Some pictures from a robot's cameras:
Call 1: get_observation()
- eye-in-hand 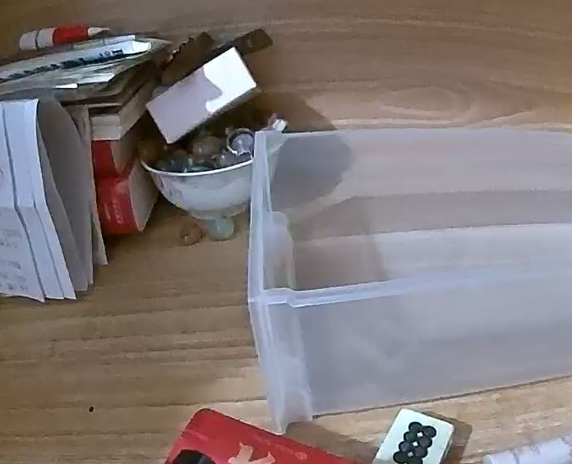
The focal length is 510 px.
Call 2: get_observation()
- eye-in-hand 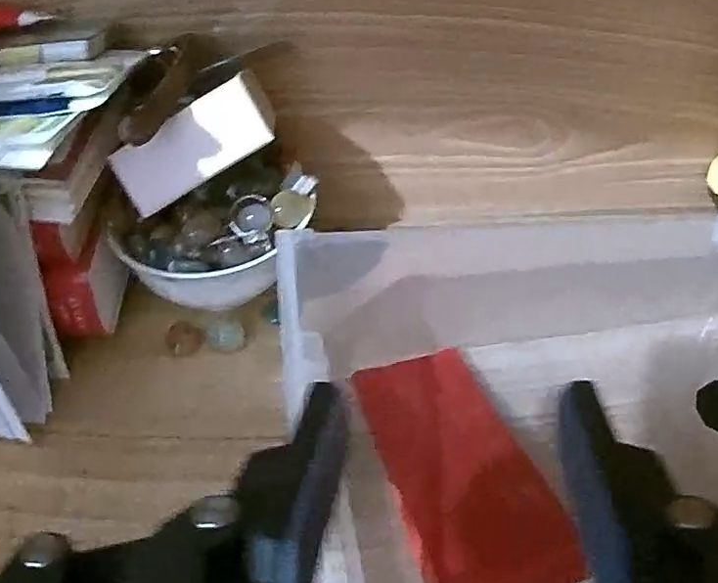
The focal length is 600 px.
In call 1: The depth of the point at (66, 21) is thirty-seven centimetres.
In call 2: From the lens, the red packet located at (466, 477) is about twenty-two centimetres away.
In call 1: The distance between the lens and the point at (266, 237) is twenty-two centimetres.
